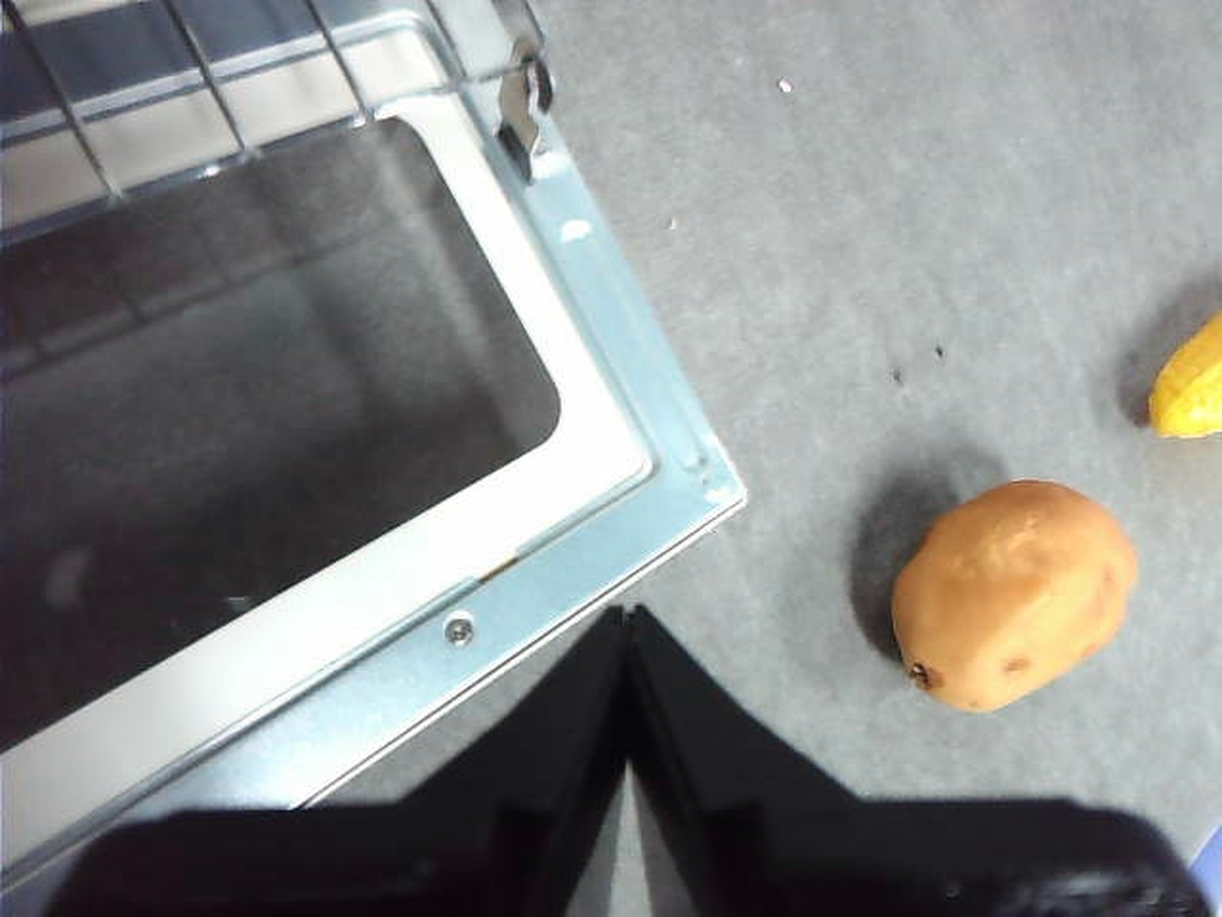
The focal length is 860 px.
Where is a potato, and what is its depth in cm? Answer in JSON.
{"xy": [1016, 583], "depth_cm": 27.0}
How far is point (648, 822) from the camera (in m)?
0.106
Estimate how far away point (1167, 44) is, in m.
0.422
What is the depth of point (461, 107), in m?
0.217
